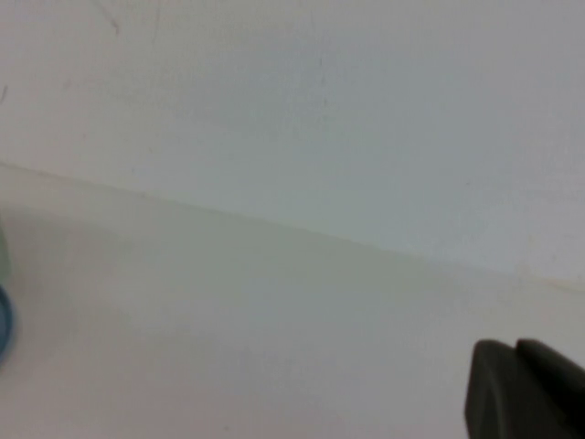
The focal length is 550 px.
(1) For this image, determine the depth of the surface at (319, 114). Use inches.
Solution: Roughly 23.5 in.
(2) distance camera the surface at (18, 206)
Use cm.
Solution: It's 58.5 cm away.
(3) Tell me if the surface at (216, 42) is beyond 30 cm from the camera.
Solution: Yes
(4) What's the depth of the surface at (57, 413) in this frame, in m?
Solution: I'd say 0.405 m.
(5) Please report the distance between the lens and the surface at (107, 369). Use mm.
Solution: The surface at (107, 369) sits about 446 mm away.
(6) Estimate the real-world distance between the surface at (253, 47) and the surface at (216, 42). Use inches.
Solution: 1.5 in
